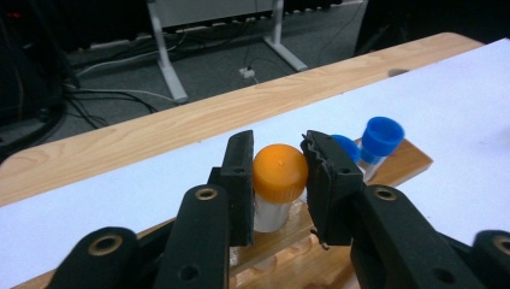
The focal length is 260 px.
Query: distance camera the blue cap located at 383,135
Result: Its depth is about 11.4 cm.
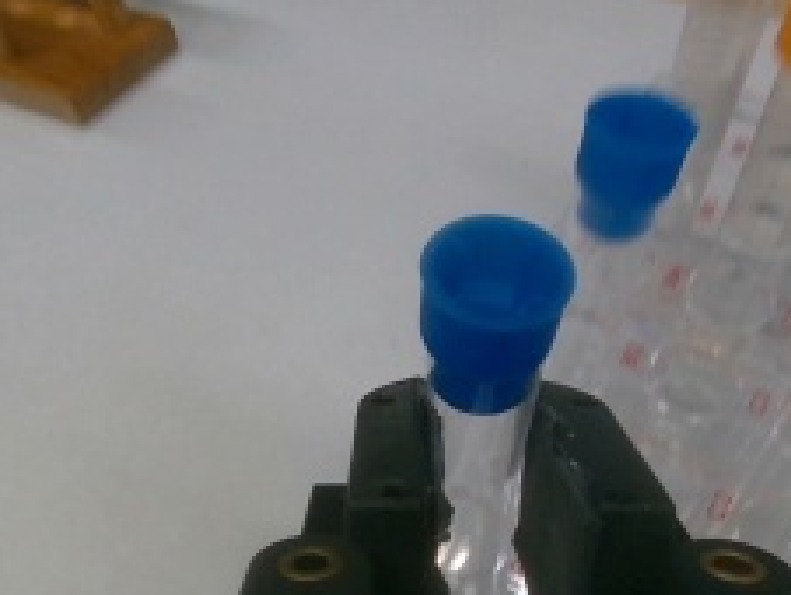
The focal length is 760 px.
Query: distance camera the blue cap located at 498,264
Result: Its depth is about 7.1 cm.
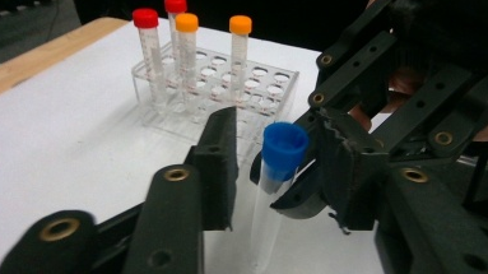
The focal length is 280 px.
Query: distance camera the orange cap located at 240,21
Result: Its depth is about 26.2 cm.
